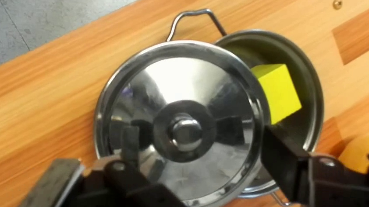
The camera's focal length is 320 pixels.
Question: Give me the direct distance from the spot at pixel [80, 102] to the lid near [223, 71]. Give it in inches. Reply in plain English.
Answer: 3 in or so.

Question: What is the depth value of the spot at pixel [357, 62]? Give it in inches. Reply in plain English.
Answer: Estimated at 10 in.

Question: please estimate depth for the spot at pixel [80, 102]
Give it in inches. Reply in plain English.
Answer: Close to 7 in.

